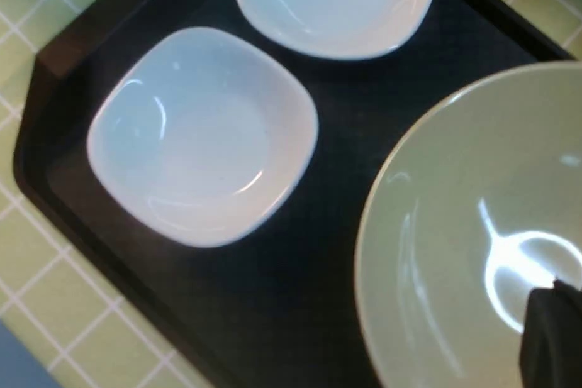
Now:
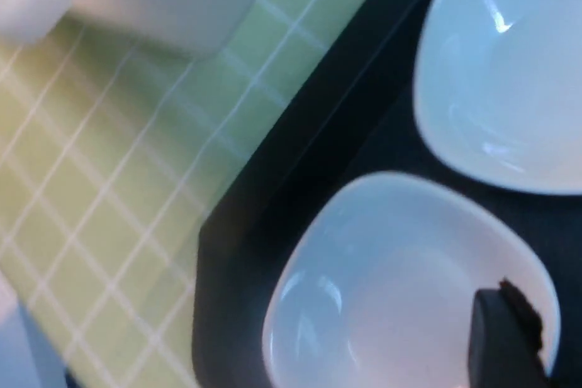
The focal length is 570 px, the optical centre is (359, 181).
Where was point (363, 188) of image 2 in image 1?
[190, 35]
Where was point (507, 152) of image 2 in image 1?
[299, 29]
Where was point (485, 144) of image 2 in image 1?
[285, 23]
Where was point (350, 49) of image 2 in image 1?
out of view
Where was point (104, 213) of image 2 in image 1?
out of view
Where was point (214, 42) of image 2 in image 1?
out of view
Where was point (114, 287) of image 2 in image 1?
out of view
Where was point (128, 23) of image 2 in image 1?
out of view
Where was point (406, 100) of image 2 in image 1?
out of view
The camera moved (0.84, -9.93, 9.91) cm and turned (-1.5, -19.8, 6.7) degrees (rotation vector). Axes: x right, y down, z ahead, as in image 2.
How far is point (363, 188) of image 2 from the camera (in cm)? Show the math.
In image 1: (190, 35)
Lens distortion: small
With the camera's turn undone = (190, 35) rotated by (1.5, 19.8, -6.7) degrees = (375, 34)
Disparity in y = 34 - 188 = -154 px
Pixels from centre = 34 - 181 = -147 px
Depth = (focal length · move down - pixels from centre · move ahead) / disparity = (570 · (-9.93) - (-147) · 9.91) / (-154) = (-5660.1 - (-1456.77)) / (-154) = -4203.33 / (-154) = 27.3 cm
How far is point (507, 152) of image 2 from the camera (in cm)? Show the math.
In image 1: (299, 29)
Lens distortion: small
With the camera's turn undone = (299, 29) rotated by (1.5, 19.8, -6.7) degrees = (480, 6)
Disparity in y = 6 - 152 = -146 px
Pixels from centre = 6 - 181 = -175 px
Depth = (focal length · move down - pixels from centre · move ahead) / disparity = (570 · (-9.93) - (-175) · 9.91) / (-146) = (-5660.1 - (-1734.25)) / (-146) = -3925.85 / (-146) = 26.9 cm
